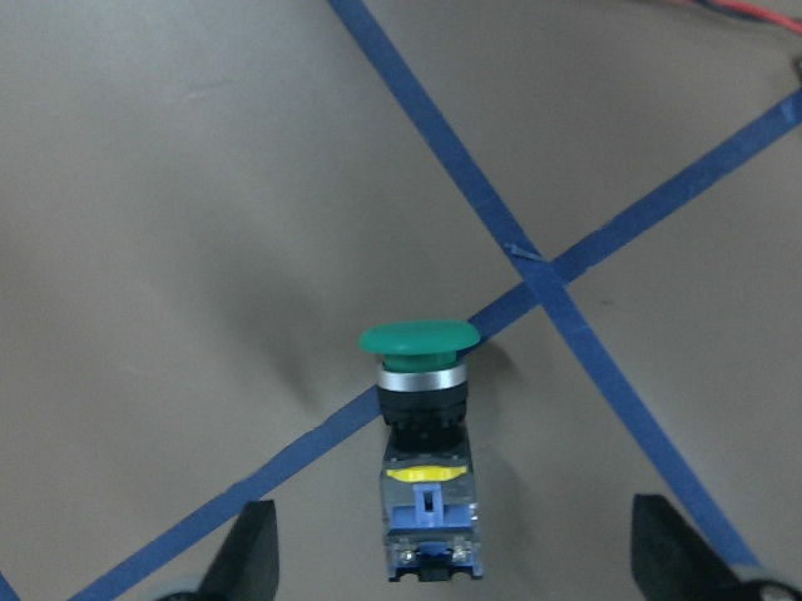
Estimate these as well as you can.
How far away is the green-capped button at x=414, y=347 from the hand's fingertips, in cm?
Approx. 4.7 centimeters
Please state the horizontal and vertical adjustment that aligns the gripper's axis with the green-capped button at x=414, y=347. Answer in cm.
1.0 centimeters to the left, then 4.2 centimeters up
